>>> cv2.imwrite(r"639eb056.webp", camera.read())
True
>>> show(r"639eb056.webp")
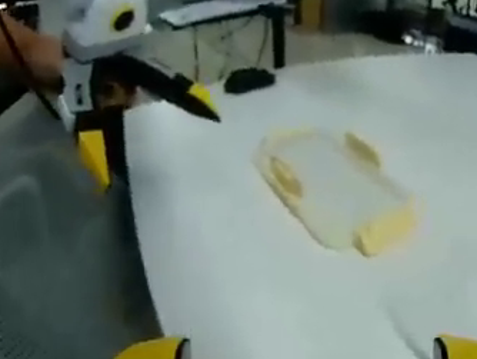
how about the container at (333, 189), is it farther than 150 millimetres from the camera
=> Yes.
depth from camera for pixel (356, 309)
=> Around 190 millimetres.
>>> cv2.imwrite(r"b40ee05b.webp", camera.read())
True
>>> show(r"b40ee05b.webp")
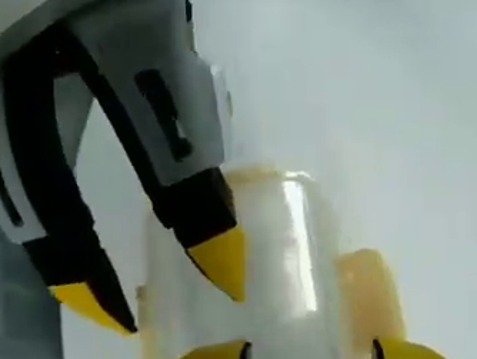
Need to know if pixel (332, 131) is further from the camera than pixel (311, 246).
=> Yes.
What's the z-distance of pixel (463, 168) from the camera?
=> Around 214 millimetres.
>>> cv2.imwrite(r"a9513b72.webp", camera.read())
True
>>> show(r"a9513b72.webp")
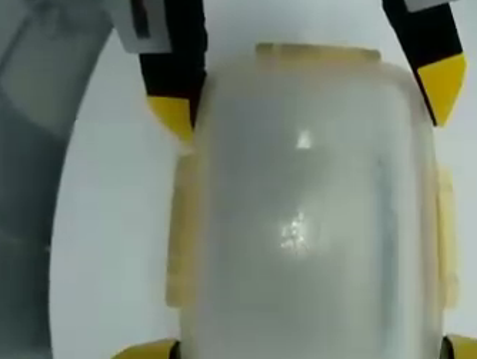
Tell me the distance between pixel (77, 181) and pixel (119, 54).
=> Around 117 millimetres.
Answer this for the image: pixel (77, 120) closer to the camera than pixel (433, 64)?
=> No.
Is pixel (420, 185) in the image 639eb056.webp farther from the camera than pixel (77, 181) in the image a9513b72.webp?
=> Yes.
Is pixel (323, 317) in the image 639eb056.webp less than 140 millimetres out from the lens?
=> No.
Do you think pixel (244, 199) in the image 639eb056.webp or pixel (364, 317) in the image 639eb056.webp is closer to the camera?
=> Pixel (364, 317) in the image 639eb056.webp.
